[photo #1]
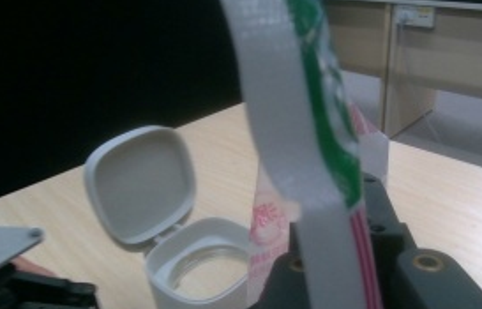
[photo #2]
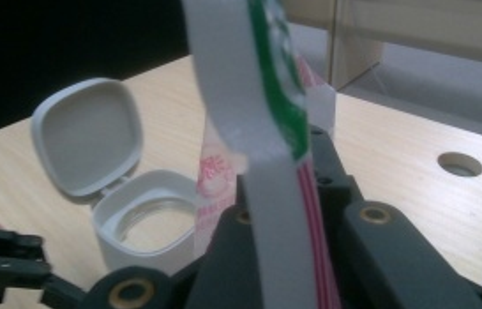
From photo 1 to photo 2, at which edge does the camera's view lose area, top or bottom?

top

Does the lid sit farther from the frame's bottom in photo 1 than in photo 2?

no

